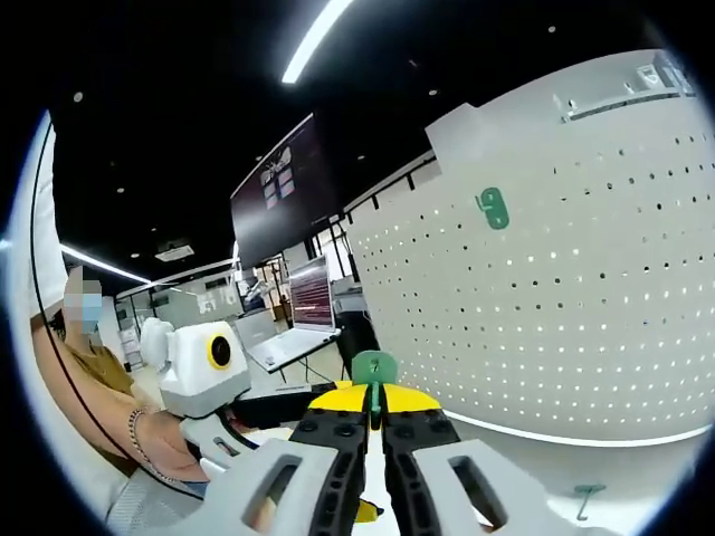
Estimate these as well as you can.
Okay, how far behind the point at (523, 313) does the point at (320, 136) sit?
35.3 cm
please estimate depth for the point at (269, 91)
153.1 cm
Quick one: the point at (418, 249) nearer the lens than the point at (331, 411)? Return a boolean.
False
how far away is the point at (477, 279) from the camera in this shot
25.9 cm
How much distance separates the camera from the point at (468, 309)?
27.9 cm
